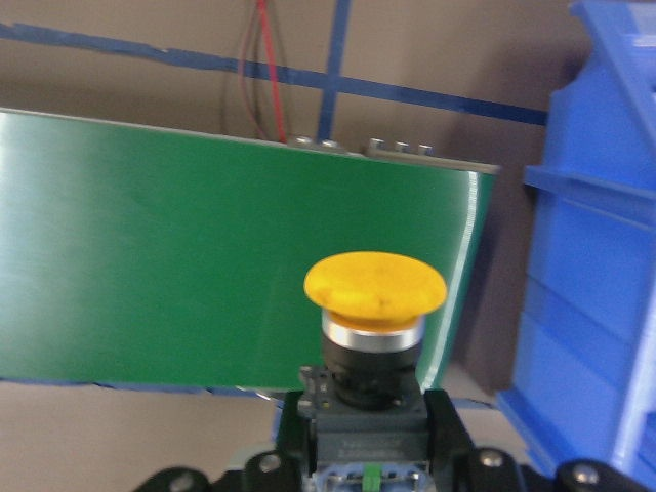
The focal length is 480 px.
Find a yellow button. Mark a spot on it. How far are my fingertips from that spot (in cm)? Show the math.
Where the fingertips would meet: at (365, 417), depth ≈ 16.0 cm
Yellow button: at (372, 287), depth ≈ 13.9 cm
Ahead = object depth - fingertip depth = 13.9 - 16.0 = -2.1 cm
Right of the fingertips ≈ 0.1 cm
Down from the fingertips ≈ -4.6 cm
Total distance = √(ahead² + right² + down²) = √((-2.1)² + 0.1² + (-4.6)²) = 5.1 cm
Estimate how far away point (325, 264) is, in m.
0.152
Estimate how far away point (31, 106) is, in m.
0.298
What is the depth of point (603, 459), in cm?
27.6
